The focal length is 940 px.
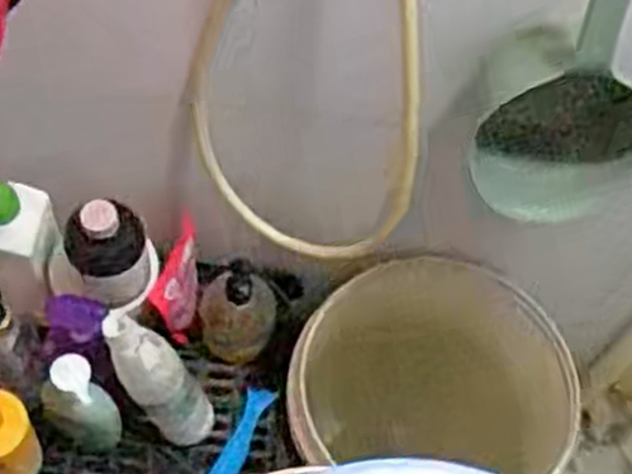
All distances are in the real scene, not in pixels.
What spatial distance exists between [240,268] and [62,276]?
0.629ft

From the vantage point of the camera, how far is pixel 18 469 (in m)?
0.943

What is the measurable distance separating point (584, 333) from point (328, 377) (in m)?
0.330

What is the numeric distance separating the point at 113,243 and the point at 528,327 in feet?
1.713

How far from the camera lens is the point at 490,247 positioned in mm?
1094

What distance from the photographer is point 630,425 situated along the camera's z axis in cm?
143.2

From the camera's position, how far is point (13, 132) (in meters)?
0.904

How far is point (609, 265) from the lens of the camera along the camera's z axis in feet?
3.689

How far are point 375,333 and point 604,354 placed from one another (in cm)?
32.4

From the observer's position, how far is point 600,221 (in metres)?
1.067

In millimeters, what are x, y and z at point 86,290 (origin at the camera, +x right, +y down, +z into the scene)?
(-236, 56, 949)

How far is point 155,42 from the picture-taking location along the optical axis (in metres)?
0.820

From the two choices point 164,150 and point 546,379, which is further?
point 546,379

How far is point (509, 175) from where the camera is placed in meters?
0.812

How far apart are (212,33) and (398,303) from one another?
0.439 meters

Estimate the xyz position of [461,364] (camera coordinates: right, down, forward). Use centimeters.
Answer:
(17.5, 15.8, 116.4)

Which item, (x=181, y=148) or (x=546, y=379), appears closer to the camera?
(x=181, y=148)

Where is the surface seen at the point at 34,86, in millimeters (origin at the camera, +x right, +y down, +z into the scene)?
(-259, -136, 858)

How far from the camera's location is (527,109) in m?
0.741

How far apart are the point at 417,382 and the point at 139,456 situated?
1.163 ft
